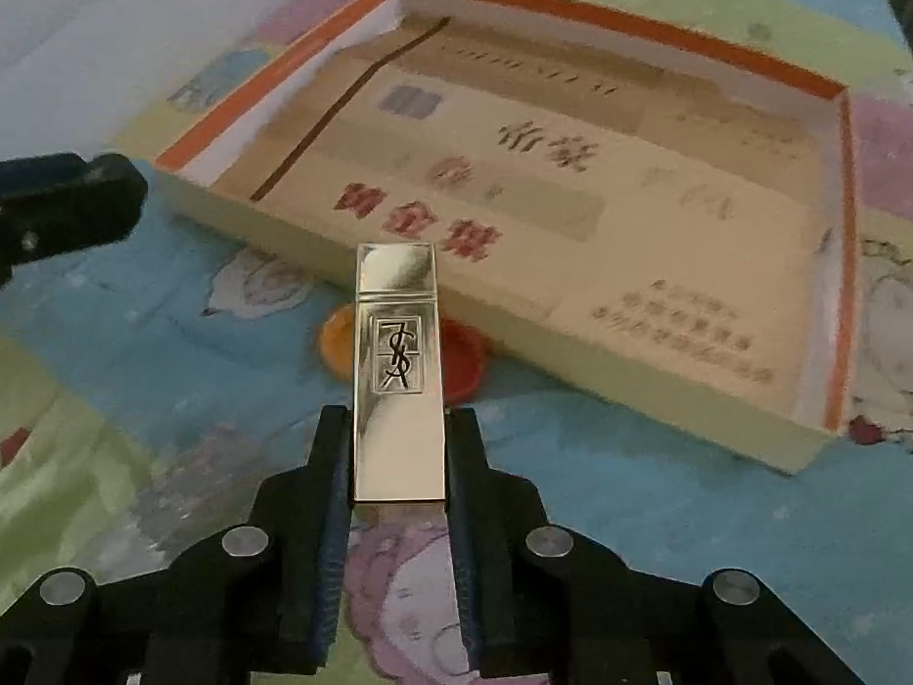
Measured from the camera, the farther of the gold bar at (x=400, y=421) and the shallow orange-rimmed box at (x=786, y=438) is the shallow orange-rimmed box.
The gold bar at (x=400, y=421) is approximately 1.7 cm in width.
